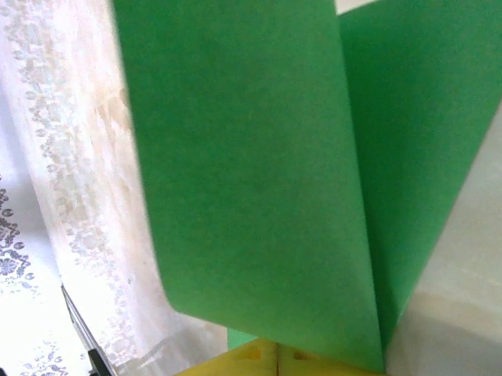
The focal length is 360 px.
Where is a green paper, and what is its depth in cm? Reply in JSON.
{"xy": [238, 98], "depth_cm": 5.3}
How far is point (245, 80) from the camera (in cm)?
5.2
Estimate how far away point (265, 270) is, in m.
0.06
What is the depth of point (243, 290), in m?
0.07
